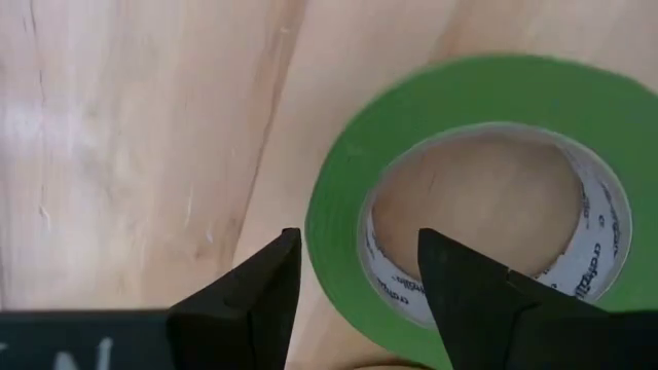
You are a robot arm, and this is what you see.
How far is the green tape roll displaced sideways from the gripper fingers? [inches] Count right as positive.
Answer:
2.2
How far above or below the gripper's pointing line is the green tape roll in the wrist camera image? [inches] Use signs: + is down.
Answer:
-1.9
